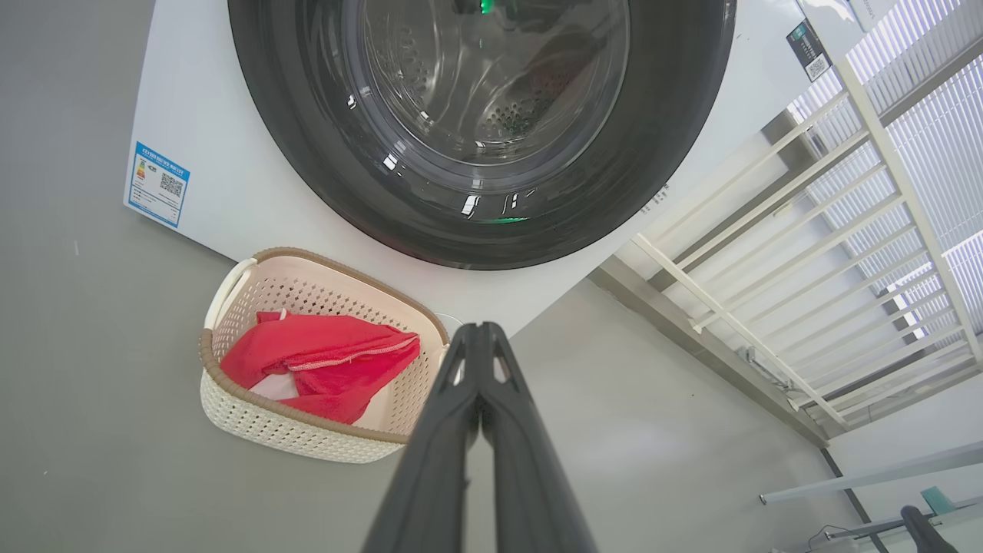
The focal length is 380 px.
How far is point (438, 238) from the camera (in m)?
0.502
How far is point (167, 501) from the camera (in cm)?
38.4
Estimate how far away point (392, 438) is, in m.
0.437
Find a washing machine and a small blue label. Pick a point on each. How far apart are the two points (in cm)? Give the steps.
Washing machine: at (448, 140), depth: about 49.1 cm
Small blue label: at (158, 179), depth: about 48.9 cm
Offset in the image plane: about 39.7 cm
Depth offset = 49.1 - 48.9 = 0.2 cm
Distance = sqrt(offset in the image plane^2 + depth offset^2) = sqrt(39.7^2 + 0.2^2) = 39.7 cm
